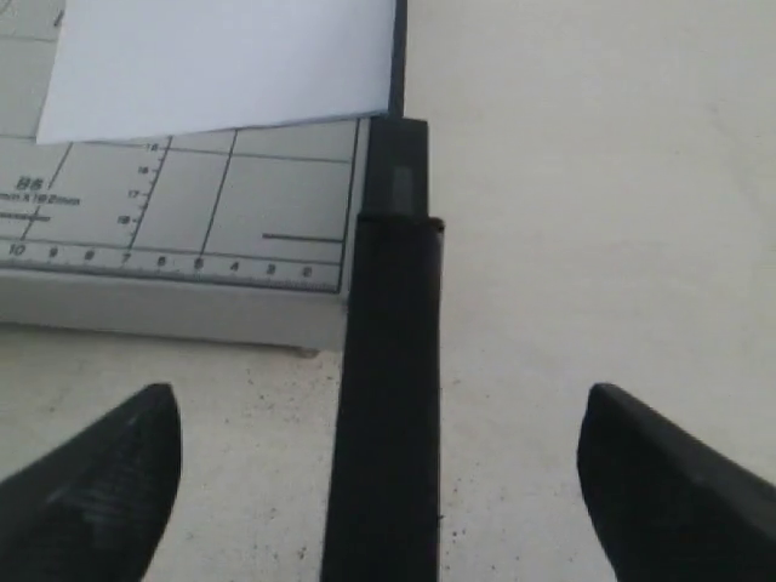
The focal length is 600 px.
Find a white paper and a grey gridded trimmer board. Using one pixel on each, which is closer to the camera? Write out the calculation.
White paper: at (147, 67), depth ≈ 21.5 cm
Grey gridded trimmer board: at (206, 235), depth ≈ 17.3 cm
Compare the depths: 17.3 < 21.5
Answer: grey gridded trimmer board
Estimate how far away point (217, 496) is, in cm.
16.8
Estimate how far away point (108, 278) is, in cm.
16.4
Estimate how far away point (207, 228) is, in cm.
17.4
